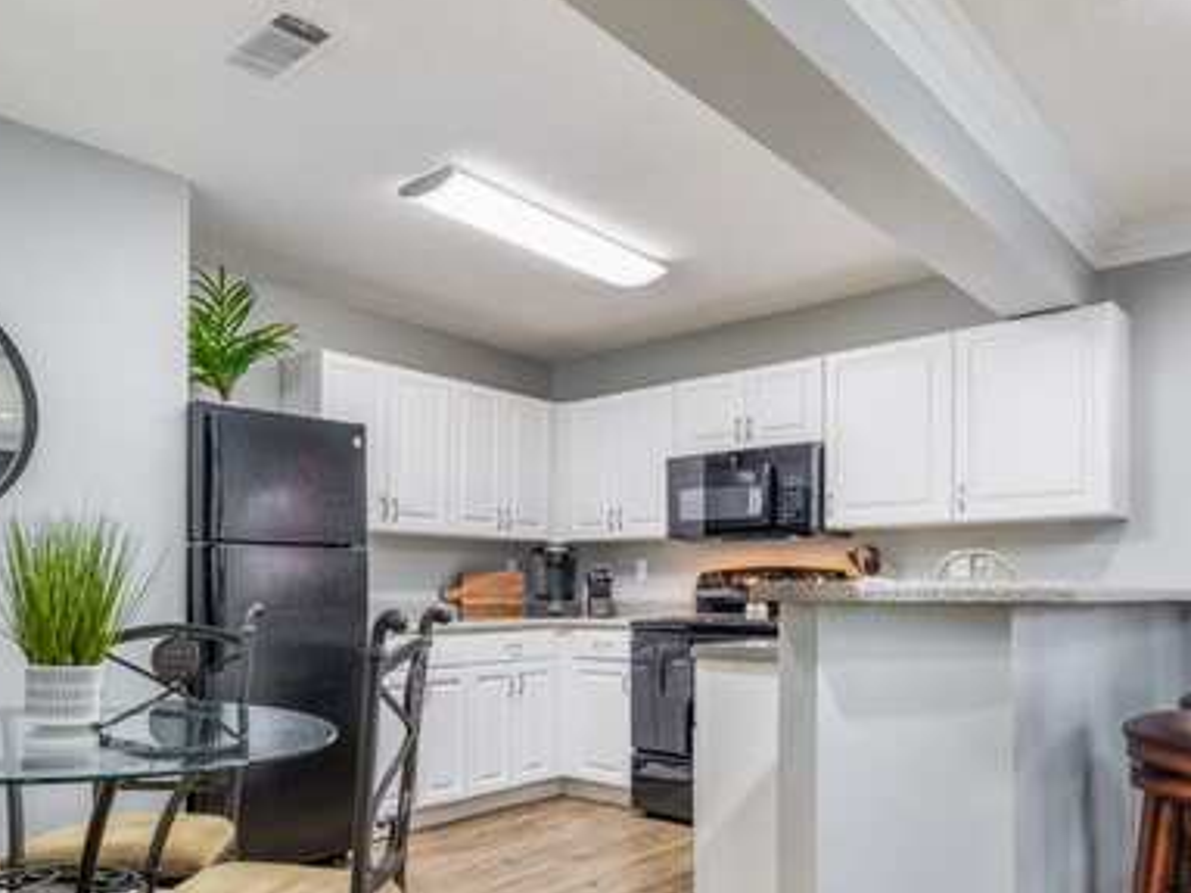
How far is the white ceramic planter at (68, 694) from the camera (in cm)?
195.0
